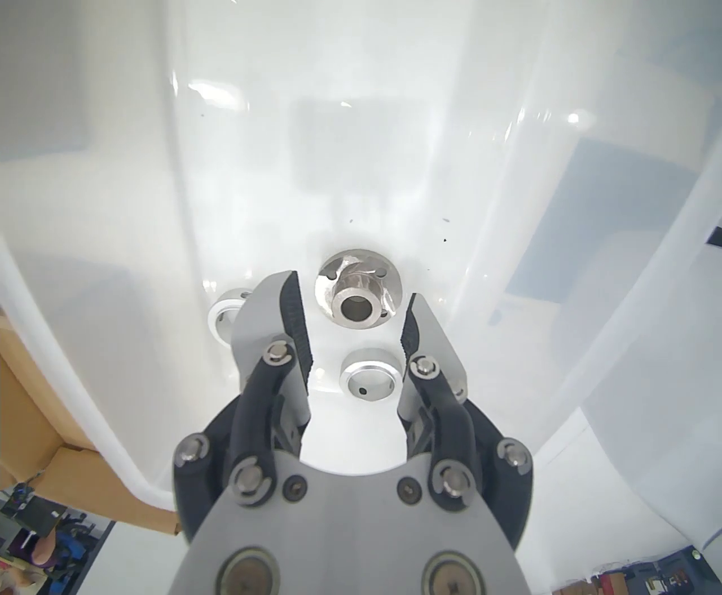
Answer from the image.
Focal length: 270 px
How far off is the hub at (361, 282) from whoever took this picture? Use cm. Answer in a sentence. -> The hub at (361, 282) has a depth from the camera of 15 centimetres.
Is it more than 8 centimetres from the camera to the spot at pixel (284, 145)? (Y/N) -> Y.
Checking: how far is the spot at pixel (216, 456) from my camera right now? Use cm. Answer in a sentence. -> The depth of the spot at pixel (216, 456) is 7 centimetres.
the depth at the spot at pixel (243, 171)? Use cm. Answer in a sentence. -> In this image, the depth of the spot at pixel (243, 171) is roughly 15 centimetres.
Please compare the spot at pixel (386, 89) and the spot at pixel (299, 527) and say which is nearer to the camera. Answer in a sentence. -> Of the two, the spot at pixel (386, 89) and the spot at pixel (299, 527), the one nearest the camera is the spot at pixel (299, 527).
